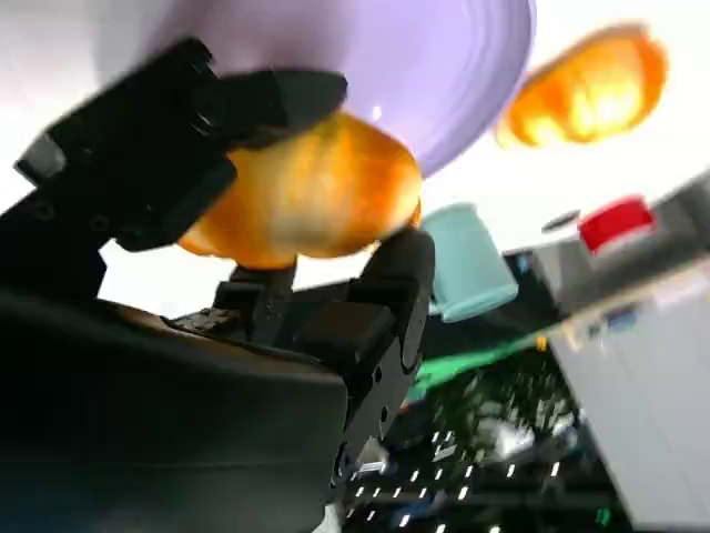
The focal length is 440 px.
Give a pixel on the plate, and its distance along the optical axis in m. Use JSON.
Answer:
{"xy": [444, 67], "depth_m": 0.229}

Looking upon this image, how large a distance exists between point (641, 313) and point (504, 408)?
7.099ft

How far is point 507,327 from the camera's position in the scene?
936mm

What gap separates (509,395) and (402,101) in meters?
4.14

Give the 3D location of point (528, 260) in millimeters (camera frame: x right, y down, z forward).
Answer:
(432, -26, 1085)

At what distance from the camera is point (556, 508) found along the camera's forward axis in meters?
4.02

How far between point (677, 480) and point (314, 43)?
2716mm

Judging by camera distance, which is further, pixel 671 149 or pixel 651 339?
pixel 651 339

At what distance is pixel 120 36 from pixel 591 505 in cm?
488.2

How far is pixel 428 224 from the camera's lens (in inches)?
16.99

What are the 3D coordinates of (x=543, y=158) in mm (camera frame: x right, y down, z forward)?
(169, -101, 389)

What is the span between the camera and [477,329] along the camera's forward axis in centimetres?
92.0

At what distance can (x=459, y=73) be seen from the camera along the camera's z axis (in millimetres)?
236

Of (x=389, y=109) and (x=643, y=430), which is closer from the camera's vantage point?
(x=389, y=109)

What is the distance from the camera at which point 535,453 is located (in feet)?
13.61

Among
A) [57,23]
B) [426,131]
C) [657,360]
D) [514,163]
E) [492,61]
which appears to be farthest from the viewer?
[657,360]

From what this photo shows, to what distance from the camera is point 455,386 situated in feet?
13.68

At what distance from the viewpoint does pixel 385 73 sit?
8.79 inches
